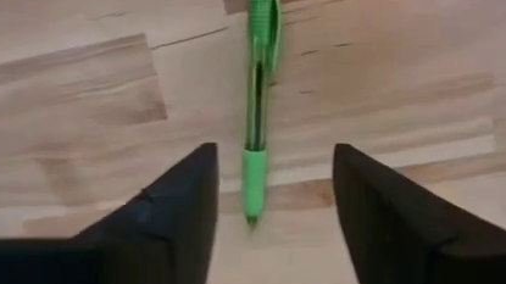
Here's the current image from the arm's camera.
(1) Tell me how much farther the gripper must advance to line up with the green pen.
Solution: 8.0 cm
